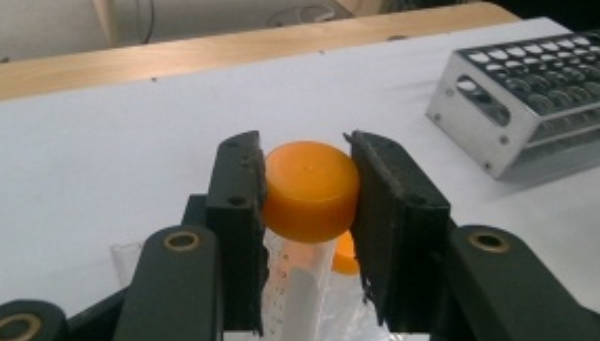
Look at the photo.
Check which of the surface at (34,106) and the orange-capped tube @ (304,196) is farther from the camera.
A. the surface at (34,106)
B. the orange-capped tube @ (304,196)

A

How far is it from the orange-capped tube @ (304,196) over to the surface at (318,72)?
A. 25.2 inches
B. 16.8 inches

B

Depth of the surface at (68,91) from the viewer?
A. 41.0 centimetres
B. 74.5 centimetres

A

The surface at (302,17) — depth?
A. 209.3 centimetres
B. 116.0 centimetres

A

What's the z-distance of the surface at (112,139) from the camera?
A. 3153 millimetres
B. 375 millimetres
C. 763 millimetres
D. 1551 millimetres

B

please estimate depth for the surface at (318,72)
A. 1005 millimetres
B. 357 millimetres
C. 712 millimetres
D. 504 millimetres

D

